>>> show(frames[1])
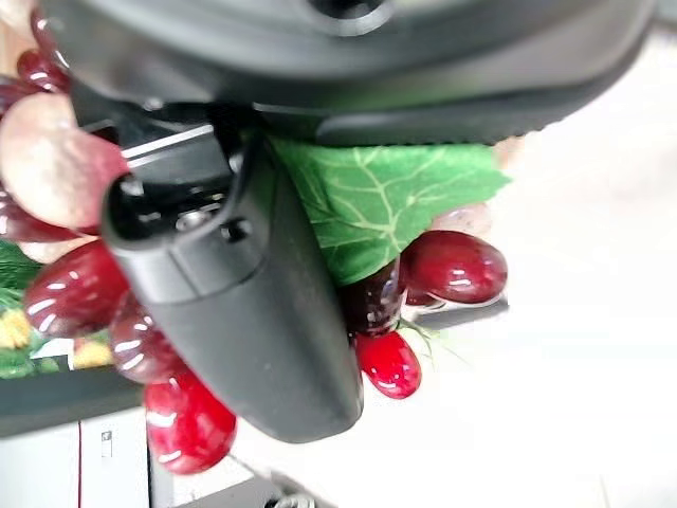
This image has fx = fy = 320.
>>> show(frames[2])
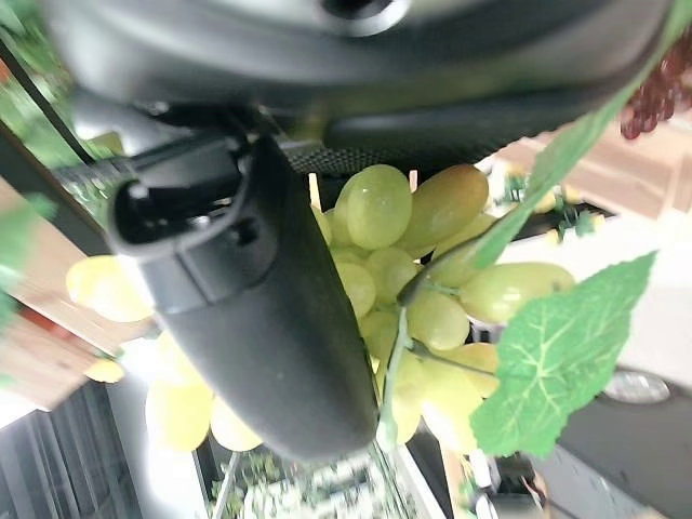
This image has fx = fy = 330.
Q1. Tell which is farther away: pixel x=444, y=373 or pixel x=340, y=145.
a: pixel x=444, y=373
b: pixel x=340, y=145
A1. a

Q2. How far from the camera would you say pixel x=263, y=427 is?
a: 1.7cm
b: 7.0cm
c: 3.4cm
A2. b

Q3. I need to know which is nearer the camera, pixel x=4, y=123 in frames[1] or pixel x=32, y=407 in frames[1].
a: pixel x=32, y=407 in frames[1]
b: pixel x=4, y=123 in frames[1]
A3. b

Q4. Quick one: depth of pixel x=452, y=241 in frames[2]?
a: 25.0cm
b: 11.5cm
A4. b

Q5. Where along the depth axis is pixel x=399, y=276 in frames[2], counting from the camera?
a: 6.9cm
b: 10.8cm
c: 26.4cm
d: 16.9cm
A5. b

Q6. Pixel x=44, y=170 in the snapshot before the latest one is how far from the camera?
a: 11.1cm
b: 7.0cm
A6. b

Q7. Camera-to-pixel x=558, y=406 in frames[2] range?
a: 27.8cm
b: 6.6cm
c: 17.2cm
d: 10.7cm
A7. d

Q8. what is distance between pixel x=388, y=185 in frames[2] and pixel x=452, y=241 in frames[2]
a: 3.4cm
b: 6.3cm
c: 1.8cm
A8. a

